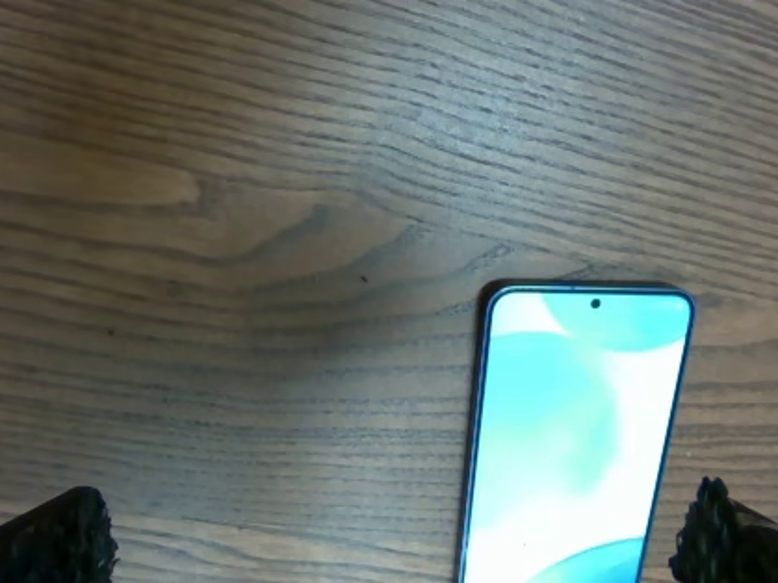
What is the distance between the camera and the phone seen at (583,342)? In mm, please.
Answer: approximately 207 mm
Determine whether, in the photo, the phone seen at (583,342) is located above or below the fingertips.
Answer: above
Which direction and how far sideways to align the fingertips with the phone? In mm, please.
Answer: 61 mm right
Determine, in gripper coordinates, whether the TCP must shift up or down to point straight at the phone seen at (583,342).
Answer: down
